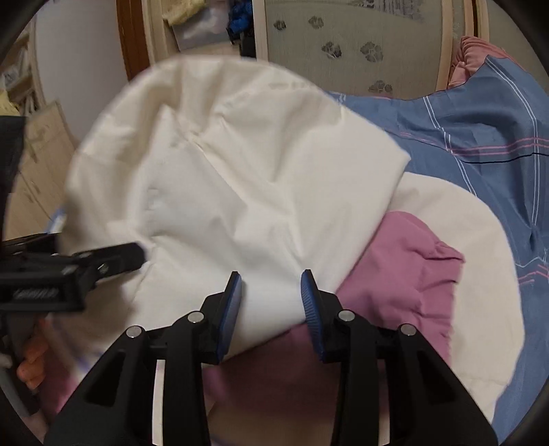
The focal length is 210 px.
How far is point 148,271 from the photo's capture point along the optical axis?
0.358 ft

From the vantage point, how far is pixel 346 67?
2.046ft

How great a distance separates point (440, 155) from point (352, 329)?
45.1cm

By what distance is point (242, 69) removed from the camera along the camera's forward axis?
0.151m

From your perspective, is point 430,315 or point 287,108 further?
point 287,108

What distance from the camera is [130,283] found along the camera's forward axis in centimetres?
10.1

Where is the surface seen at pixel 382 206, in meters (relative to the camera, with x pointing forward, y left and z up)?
(0.121, -0.070, 0.012)

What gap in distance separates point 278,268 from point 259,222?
0.098 feet

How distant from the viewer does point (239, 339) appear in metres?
0.094

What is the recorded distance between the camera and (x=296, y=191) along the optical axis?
0.140 metres

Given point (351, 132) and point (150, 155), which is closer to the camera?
point (150, 155)

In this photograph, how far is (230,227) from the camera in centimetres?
12.1

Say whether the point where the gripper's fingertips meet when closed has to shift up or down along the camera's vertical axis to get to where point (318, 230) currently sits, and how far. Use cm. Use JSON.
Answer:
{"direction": "up", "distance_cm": 3.3}

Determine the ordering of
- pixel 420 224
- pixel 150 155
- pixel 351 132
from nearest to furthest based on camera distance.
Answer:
pixel 420 224 < pixel 150 155 < pixel 351 132

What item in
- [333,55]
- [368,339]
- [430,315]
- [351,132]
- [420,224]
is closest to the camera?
[368,339]

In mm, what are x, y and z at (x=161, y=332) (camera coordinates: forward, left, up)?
(67, 43, -43)

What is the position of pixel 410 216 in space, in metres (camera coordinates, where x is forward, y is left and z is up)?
(0.117, -0.091, 0.005)

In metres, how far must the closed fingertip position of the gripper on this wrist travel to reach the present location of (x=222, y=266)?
0.033

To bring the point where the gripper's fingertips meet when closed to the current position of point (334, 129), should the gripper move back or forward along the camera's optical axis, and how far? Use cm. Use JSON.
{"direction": "forward", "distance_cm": 3.8}

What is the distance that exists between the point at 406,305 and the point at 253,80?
0.661 feet

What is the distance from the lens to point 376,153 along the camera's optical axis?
15.2cm

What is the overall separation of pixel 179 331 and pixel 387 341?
7.8cm

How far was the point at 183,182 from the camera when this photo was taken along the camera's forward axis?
0.125m

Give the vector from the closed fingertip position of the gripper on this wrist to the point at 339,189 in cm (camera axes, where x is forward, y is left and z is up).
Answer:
(0.4, -4.3, 5.9)

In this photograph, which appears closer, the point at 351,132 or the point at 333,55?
the point at 351,132

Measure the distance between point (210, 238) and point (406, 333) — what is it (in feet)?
0.361

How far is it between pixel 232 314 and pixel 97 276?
0.237ft
